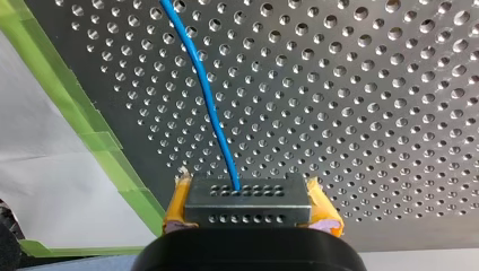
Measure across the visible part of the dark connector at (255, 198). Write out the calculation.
True size ≈ 4.0 cm
Endpoints: (186, 198), (308, 198)
Size in pixels = 308 - 186 = 122 px
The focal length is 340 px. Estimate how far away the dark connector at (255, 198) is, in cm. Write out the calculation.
Depth = focal length · true size / size in pixels = 340 · 4.0 / 122 = 11.1 cm
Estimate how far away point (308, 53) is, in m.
0.259
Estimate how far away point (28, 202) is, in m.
0.507
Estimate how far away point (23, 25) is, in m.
0.280
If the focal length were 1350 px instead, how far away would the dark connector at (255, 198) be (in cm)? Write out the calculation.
Depth = focal length · true size / size in pixels = 1350 · 4.0 / 122 = 44.3 cm
